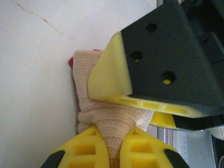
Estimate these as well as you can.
fingertip-to-tan sock seen at <105, 119> distance (metres): 0.02
